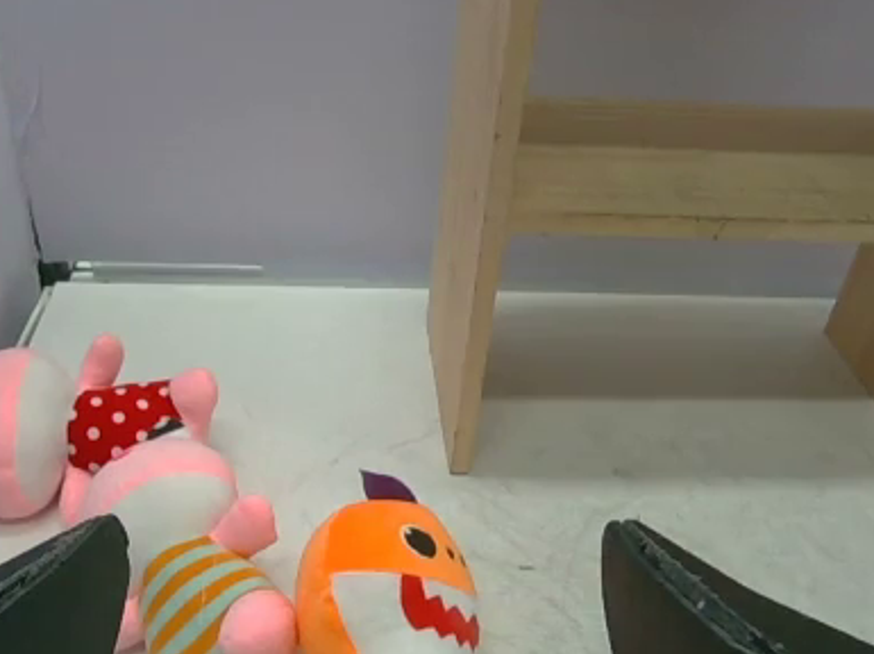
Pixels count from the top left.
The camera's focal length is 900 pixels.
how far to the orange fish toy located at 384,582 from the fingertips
Approx. 0.311 m.
